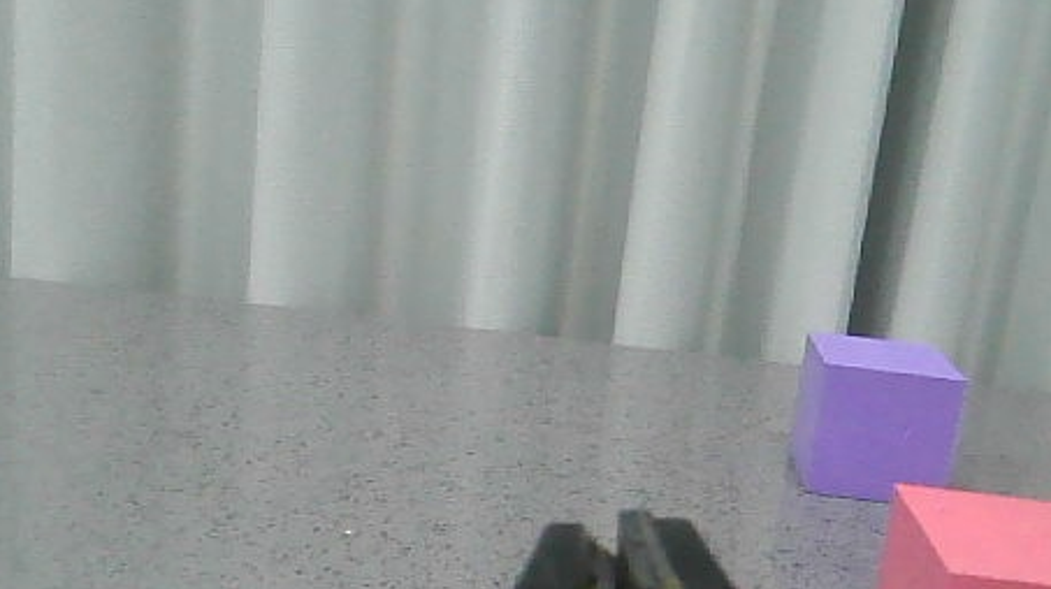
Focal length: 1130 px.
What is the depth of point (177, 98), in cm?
71.9
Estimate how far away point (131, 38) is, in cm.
69.6
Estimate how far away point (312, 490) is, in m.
0.445
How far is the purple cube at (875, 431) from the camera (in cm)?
52.9
